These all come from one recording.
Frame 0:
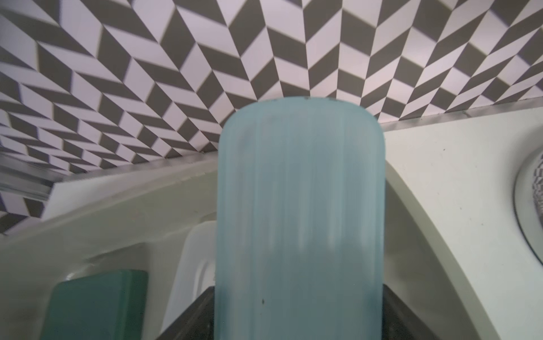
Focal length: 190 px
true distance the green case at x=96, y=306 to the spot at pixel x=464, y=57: 0.397 meters
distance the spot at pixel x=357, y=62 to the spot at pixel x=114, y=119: 0.250 meters
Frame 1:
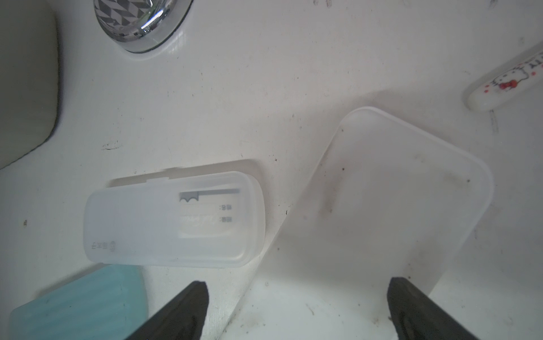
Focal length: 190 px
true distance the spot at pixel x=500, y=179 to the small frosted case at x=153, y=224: 0.276 meters
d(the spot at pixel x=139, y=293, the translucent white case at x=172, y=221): 0.091 meters
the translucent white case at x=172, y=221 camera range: 0.180 meters
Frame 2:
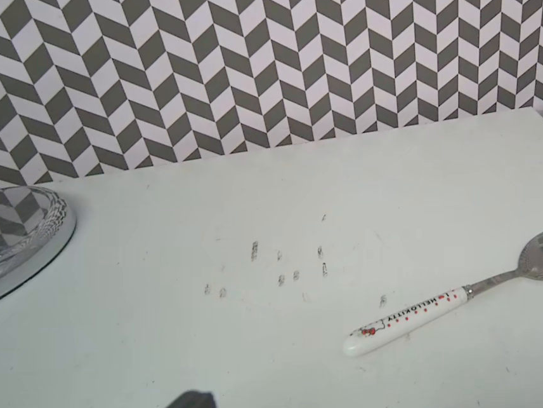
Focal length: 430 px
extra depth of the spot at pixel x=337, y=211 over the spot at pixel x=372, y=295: 0.081 meters
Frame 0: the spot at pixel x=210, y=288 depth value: 0.087 meters
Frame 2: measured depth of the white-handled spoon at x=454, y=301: 0.266 meters
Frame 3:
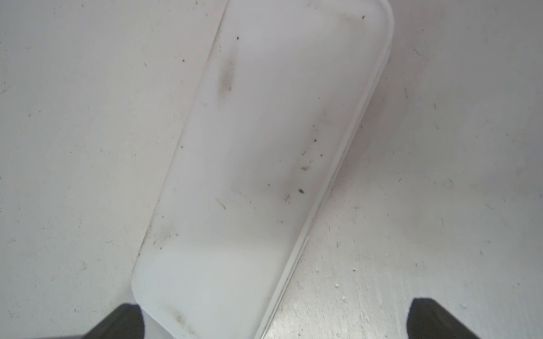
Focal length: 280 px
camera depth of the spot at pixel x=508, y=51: 0.143 meters
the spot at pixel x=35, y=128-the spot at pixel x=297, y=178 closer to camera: the spot at pixel x=297, y=178
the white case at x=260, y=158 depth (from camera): 0.149 meters
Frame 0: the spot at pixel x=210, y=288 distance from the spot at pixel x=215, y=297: 0.005 meters
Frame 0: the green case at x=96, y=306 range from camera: 0.175 meters
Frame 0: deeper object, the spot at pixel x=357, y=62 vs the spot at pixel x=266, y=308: the spot at pixel x=357, y=62
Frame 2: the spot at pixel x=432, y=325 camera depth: 0.263 meters
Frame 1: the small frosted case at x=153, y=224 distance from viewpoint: 0.186 meters
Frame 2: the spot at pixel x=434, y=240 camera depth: 0.318 meters
